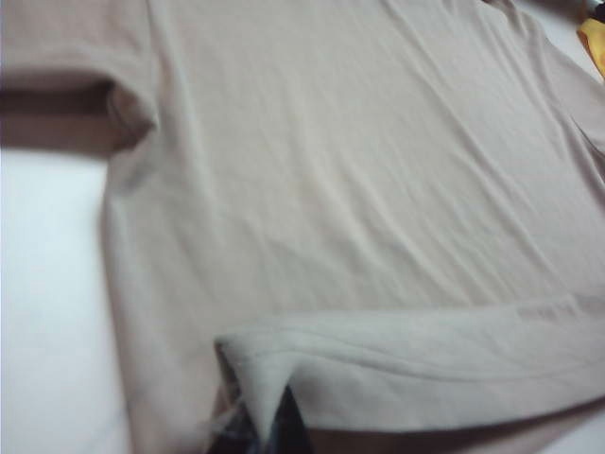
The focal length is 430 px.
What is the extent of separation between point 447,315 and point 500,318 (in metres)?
0.051

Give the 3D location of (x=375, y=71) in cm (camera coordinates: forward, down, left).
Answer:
(32.9, -12.0, -5.0)

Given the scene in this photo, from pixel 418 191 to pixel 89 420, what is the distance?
0.767 feet

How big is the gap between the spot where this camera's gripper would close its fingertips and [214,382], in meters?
0.094

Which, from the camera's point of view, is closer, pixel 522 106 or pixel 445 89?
pixel 445 89

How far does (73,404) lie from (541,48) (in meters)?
0.595

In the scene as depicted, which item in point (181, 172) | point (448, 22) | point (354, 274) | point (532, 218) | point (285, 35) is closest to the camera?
point (181, 172)

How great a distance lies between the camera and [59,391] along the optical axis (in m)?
0.157

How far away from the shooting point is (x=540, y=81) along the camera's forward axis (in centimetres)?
48.6

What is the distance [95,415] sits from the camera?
6.28 inches

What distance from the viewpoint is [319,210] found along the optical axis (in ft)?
0.814

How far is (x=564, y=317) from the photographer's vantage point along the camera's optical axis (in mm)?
331

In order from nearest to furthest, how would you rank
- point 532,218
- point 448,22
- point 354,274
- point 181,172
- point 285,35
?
1. point 181,172
2. point 354,274
3. point 285,35
4. point 532,218
5. point 448,22

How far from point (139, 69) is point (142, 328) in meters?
0.129

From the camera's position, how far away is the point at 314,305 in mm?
222

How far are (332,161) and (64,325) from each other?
0.169 m

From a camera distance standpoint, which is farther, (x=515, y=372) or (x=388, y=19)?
(x=388, y=19)

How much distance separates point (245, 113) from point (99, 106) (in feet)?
0.247

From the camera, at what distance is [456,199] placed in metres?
0.322

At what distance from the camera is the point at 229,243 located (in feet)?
0.692

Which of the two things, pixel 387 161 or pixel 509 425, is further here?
pixel 387 161

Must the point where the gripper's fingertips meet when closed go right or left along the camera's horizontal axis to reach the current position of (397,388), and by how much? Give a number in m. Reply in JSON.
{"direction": "right", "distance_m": 0.052}

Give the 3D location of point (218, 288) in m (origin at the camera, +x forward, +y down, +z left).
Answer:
(0.199, 0.028, 0.043)

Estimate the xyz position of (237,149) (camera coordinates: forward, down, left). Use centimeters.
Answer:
(23.5, -4.3, 4.0)

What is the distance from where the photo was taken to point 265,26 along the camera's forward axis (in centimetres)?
28.5

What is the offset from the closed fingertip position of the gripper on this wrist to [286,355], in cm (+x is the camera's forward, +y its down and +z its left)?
(9.5, 1.8, 0.1)

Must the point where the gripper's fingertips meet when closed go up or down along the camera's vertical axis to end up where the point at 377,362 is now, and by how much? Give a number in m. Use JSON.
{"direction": "down", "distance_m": 0.029}
